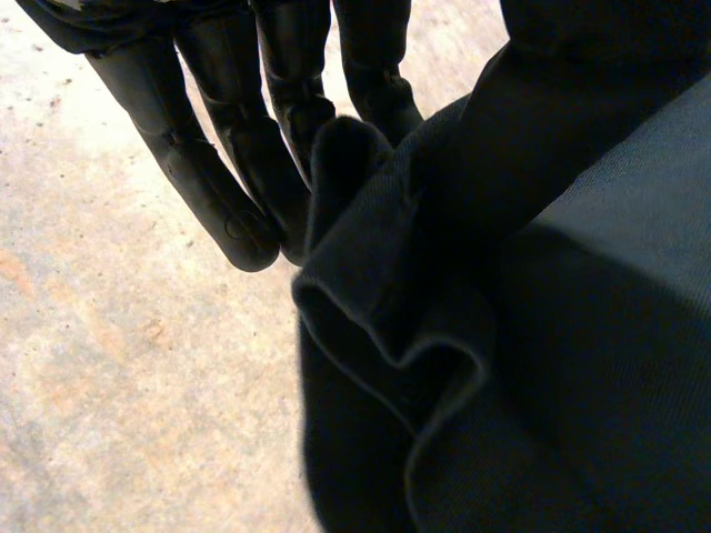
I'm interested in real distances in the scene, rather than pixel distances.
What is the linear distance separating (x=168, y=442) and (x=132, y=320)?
0.183 metres

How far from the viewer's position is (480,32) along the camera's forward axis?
878mm

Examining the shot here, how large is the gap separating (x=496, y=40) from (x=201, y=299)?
0.766m

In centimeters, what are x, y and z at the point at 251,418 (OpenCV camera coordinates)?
(-15.8, 22.4, 65.7)

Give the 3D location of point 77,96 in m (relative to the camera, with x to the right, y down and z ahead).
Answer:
(-0.417, -0.261, 0.646)

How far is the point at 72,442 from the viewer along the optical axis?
58.8 cm

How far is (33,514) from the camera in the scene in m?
0.567

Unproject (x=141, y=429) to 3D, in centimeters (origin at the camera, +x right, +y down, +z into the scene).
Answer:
(-30.4, 22.5, 61.3)

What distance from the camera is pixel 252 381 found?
0.664 meters

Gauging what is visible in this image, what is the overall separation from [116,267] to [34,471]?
0.944ft

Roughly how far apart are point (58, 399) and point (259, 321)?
28.7 cm

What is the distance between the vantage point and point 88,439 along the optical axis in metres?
0.594

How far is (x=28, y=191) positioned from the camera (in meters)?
0.610

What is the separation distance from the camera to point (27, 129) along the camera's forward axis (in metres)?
0.620

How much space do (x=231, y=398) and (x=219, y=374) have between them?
0.130ft

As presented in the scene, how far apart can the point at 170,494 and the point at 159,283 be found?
0.989 ft

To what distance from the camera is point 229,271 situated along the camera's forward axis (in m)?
0.673

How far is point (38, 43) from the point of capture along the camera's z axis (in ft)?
2.107
